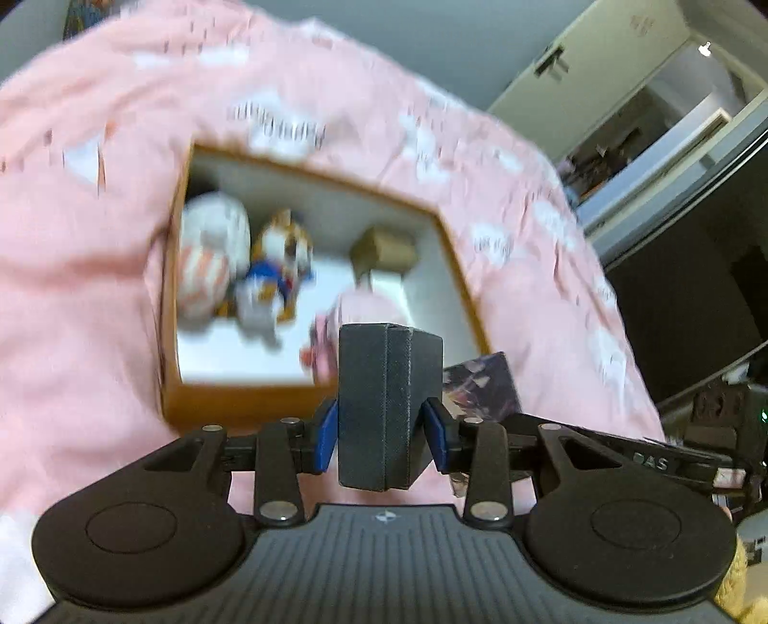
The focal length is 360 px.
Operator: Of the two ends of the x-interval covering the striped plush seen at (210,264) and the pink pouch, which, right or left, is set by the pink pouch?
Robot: Right
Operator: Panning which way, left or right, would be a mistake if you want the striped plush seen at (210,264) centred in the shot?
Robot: Right
